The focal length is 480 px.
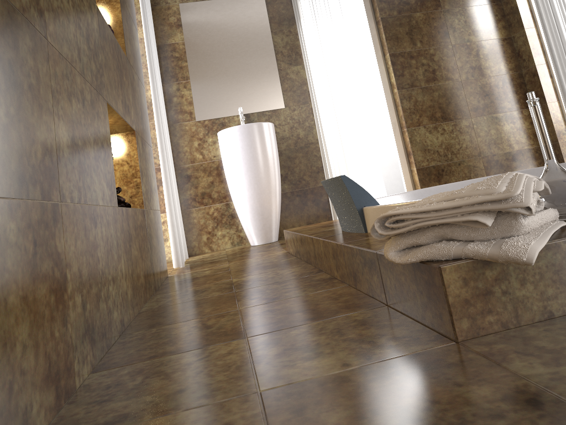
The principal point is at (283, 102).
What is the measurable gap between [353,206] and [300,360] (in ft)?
2.85

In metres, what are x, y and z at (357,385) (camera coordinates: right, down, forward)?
(0.11, 0.41, 0.69)

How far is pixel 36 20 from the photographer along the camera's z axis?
3.28ft

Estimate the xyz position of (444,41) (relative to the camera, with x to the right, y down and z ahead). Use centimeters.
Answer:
(152, -57, 451)

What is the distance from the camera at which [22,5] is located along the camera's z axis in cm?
93

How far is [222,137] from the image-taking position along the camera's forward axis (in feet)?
12.1

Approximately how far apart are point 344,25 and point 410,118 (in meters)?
1.04

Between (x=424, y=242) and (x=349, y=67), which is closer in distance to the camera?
(x=424, y=242)

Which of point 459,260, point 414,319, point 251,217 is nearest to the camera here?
point 459,260

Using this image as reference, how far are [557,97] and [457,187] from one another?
2192 millimetres

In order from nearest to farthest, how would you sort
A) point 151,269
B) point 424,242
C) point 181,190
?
1. point 424,242
2. point 151,269
3. point 181,190

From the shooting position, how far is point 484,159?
430 centimetres

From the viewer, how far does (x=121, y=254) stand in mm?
1493

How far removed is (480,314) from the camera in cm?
81

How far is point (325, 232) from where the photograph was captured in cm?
202

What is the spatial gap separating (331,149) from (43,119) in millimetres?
3279

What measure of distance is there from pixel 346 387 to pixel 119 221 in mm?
1053

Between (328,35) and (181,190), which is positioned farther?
(328,35)

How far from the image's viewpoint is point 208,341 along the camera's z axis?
3.57ft

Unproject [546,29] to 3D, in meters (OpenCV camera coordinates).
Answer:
(2.26, -0.63, 4.11)

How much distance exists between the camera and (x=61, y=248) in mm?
944

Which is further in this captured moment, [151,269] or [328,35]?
[328,35]

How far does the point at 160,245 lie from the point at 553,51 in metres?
3.54
